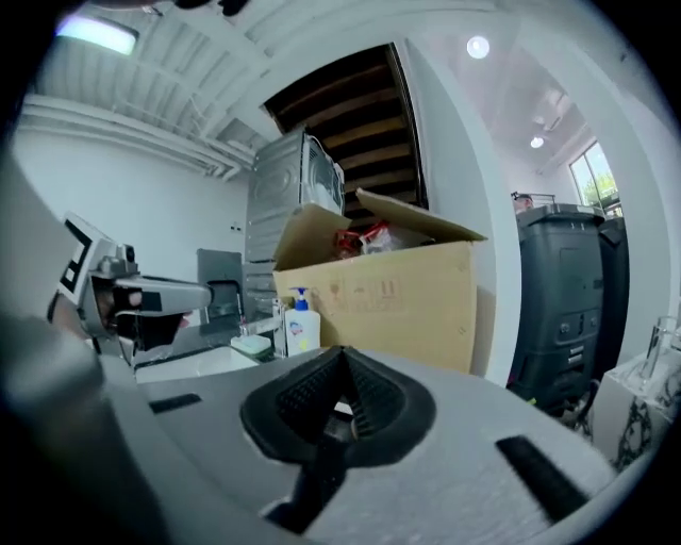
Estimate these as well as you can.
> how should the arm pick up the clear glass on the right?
Grip it gently around the sides and keep it upright, since it could break.
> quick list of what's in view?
cardboard box, pump bottle, dark bins, another gripper, clear glass, ceiling light
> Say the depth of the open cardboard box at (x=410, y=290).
roughly 29.5 cm
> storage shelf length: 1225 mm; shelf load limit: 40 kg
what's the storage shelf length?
1225 mm
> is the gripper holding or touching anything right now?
No, it doesn't look like it's holding anything.
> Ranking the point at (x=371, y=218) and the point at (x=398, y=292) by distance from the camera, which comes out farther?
the point at (x=371, y=218)
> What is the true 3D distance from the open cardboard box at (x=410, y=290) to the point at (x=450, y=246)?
roughly 11.0 cm
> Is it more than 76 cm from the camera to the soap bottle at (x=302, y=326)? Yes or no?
no
